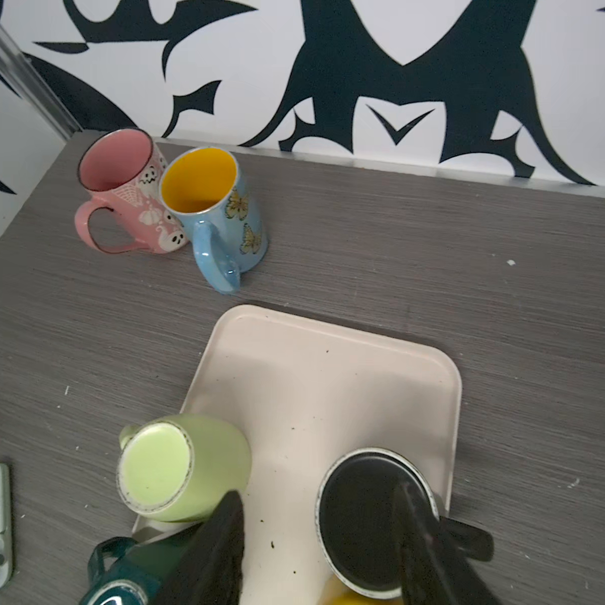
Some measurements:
If the right side of the image is trimmed away right up to the gripper, is the blue mug at [205, 196] removed?
a) yes
b) no
Answer:
b
Suppose the image is rotated 180 degrees. Which of the pink mug at [121, 165] or the handle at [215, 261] would end up nearer the bottom edge?
a) the handle
b) the pink mug
Answer:
b
Were the handle dragged directly away from the gripper, would it drift right or left in this view?
a) left
b) right
Answer:
a
Suppose you stand behind the camera facing the same way. Which shoulder, left or right, is the pink mug at [121, 165] farther from?
a) right
b) left
Answer:
a
Which is nearer to bumping into the top border of the picture: the handle or the green mug at [185, 459]?
a) the green mug
b) the handle
Answer:
b
Supposing the image were spun a quarter turn twice, would the pink mug at [121, 165] lie to the right or left of the handle?
a) right
b) left
Answer:
a
